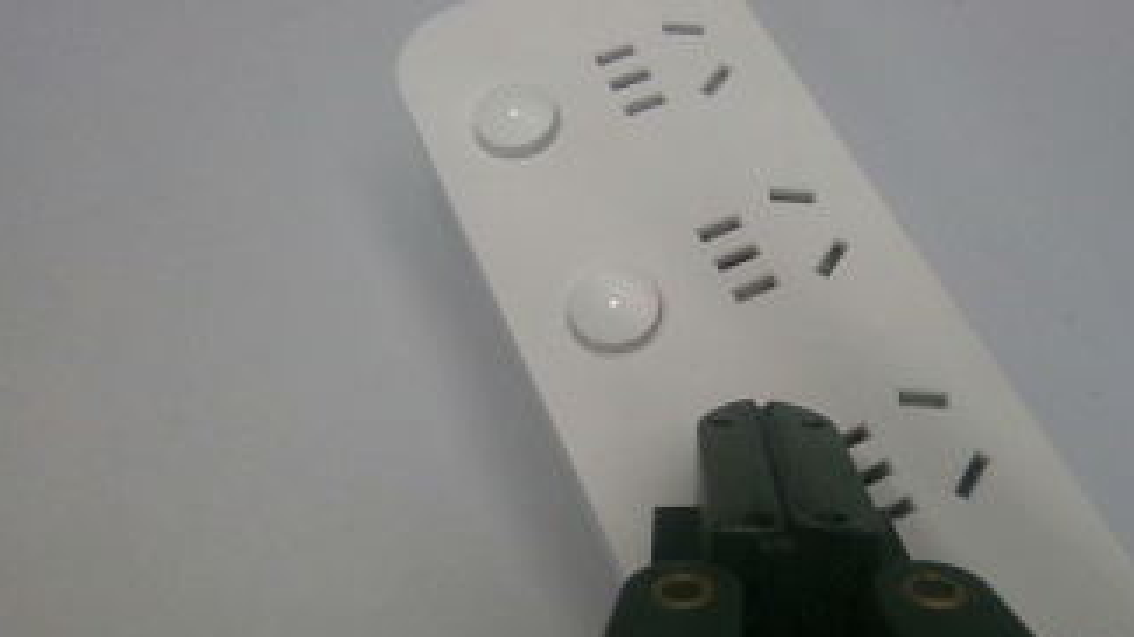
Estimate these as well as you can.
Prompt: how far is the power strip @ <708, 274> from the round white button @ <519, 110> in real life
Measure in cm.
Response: 4.5 centimetres

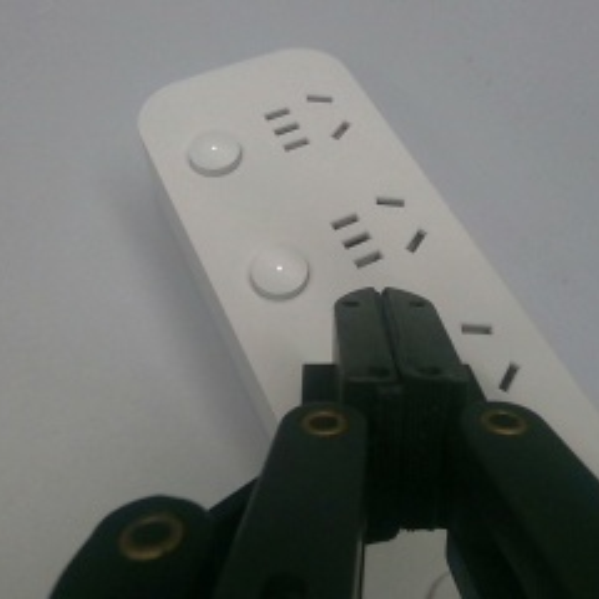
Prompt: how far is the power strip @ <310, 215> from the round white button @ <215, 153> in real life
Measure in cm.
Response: 3.2 centimetres

